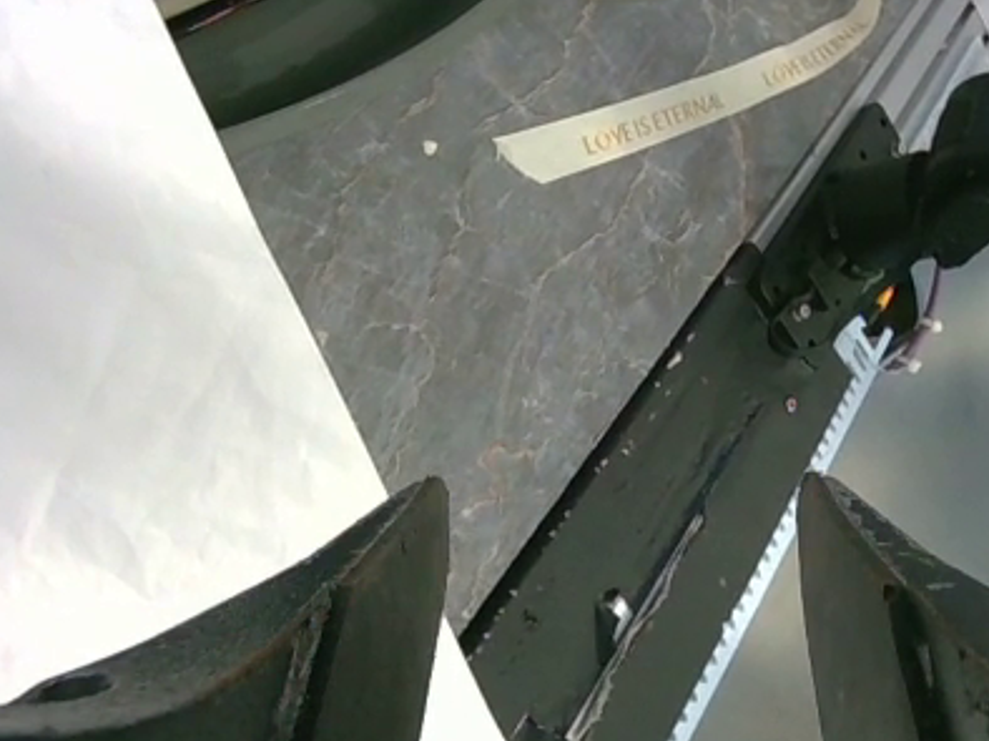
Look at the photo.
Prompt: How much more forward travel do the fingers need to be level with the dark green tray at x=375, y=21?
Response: 0.277 m.

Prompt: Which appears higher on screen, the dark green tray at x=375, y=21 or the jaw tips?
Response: The dark green tray at x=375, y=21.

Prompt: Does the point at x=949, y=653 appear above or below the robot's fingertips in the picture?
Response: Below.

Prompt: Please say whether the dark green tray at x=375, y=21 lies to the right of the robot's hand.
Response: No

